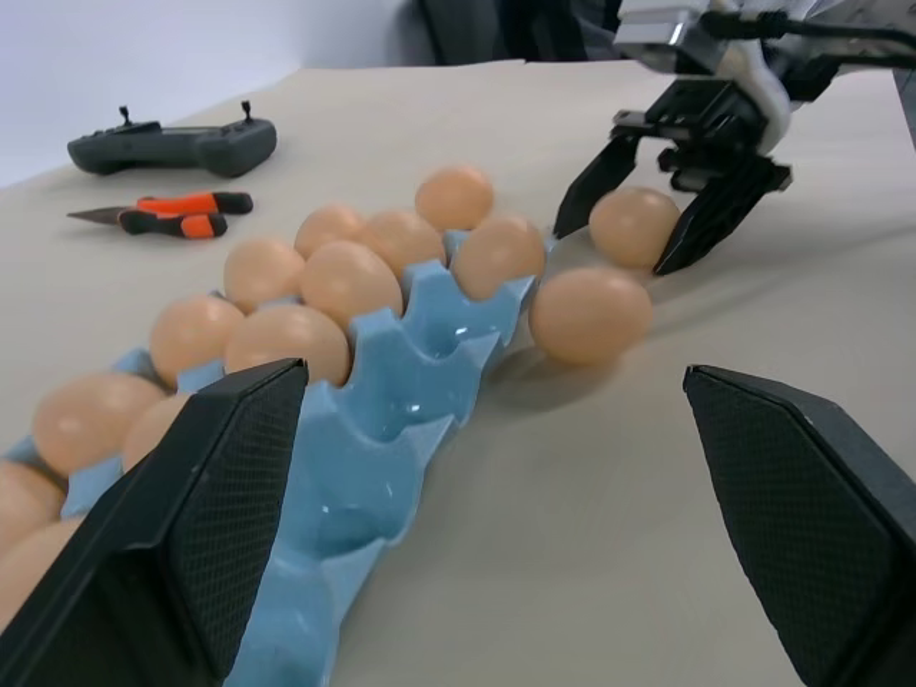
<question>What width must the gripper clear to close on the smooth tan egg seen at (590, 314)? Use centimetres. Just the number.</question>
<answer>5.1</answer>
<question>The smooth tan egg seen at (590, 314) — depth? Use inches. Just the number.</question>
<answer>9.2</answer>
